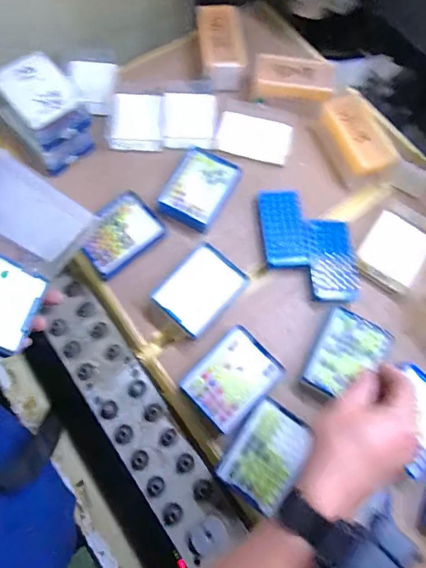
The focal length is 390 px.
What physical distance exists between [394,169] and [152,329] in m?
0.402

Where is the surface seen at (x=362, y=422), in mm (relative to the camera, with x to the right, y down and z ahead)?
(125, 115, 339)

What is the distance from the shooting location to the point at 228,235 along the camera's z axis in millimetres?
565

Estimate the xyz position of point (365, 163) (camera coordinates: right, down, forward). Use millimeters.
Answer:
(217, -172, 560)

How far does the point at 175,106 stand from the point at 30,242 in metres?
0.362

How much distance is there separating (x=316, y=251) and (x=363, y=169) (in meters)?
0.144

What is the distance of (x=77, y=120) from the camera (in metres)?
0.511

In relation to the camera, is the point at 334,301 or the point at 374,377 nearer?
the point at 374,377

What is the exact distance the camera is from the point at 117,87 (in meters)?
0.619

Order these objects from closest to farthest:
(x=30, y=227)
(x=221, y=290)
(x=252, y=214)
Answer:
(x=30, y=227), (x=221, y=290), (x=252, y=214)

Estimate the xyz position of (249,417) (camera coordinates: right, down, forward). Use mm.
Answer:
(42, 155, 467)

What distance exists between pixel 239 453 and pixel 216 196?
32.8 centimetres

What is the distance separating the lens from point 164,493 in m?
0.473

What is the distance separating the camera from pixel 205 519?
0.467 meters

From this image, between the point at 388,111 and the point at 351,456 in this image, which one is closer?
the point at 351,456

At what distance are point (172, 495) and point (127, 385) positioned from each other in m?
0.138

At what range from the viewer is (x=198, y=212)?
53.9 cm

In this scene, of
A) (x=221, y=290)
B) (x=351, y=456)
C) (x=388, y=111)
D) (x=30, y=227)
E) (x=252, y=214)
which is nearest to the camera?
(x=351, y=456)

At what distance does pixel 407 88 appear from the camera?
75.1cm

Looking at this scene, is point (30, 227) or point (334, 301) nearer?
point (30, 227)

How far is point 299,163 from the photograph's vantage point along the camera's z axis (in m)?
0.595

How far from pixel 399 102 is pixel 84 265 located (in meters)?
0.682

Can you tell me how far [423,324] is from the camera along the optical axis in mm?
499
